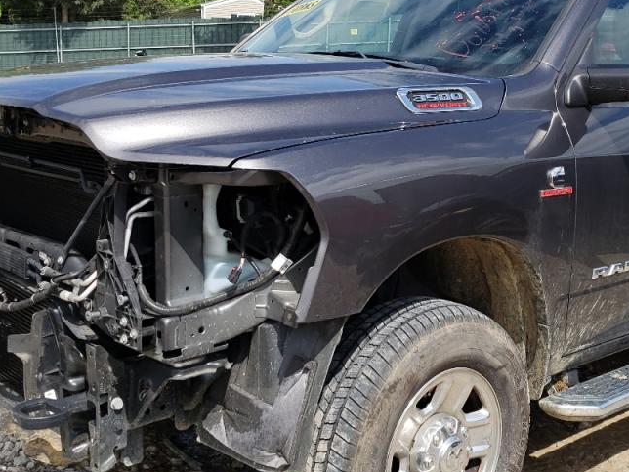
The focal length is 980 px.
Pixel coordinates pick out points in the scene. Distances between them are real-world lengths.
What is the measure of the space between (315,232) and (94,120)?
2.11 ft

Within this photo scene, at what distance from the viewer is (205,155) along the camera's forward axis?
99.8 inches

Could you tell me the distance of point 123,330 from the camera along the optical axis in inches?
105

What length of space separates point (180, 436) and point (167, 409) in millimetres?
1356

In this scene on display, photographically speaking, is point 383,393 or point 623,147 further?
point 623,147

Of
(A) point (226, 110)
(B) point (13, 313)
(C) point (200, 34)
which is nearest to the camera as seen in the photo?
(A) point (226, 110)

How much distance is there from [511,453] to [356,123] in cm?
125

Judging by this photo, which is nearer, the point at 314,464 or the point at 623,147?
the point at 314,464

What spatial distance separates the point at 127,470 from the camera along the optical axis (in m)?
4.00

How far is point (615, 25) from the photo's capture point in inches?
142

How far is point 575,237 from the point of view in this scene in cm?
327

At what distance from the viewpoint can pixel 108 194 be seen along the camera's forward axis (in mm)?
2723

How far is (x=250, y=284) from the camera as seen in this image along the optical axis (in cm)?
270

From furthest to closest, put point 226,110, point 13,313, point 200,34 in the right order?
point 200,34, point 13,313, point 226,110

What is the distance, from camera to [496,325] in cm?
311

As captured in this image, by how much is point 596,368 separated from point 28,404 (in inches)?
125

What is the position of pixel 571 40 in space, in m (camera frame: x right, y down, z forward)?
(0.90, -0.69, 3.38)

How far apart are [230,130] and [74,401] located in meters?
0.86

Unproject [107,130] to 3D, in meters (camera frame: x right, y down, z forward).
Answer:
(-0.51, -0.26, 2.53)

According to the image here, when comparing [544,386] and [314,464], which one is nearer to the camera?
[314,464]

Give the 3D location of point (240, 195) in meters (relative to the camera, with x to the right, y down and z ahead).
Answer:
(-0.20, -0.11, 2.73)

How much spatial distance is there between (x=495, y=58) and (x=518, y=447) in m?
1.35

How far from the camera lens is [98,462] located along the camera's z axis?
2779 millimetres
